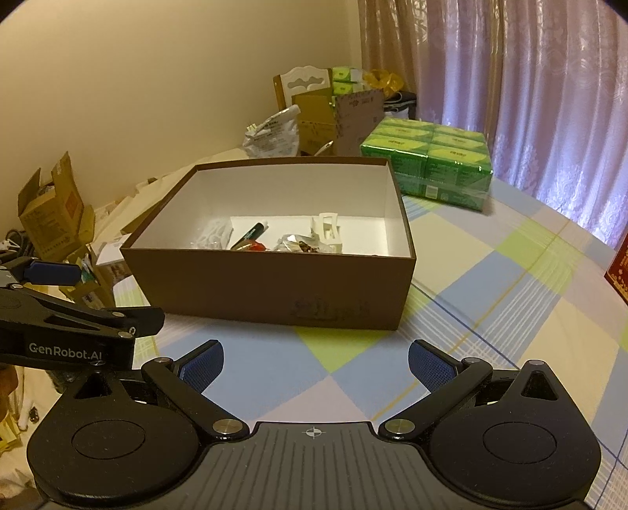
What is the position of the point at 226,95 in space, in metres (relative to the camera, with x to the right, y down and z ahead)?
(-0.503, -1.018, 1.424)

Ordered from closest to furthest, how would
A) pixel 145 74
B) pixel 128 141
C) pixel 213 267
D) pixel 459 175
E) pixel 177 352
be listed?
pixel 213 267
pixel 177 352
pixel 459 175
pixel 145 74
pixel 128 141

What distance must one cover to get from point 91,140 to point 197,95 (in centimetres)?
64.2

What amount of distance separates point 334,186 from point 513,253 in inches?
13.13

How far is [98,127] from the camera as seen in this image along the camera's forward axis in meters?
1.096

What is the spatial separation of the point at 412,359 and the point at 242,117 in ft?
5.942

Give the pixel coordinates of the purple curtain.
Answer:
(550, 98)

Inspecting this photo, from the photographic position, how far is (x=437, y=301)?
0.365 metres

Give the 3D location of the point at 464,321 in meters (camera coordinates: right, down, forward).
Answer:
(0.193, 0.065, 0.337)

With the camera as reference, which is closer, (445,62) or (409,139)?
(409,139)

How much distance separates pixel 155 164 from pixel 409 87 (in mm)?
1585

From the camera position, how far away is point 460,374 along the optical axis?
0.077 m

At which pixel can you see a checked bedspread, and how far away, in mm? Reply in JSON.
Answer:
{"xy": [491, 283], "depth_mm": 379}

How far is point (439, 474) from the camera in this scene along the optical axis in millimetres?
41

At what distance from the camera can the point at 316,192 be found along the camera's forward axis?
492mm

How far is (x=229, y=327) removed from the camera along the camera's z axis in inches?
14.10

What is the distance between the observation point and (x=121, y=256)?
2.148ft

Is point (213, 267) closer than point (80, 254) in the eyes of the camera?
Yes

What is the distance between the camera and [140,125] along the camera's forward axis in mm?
1240
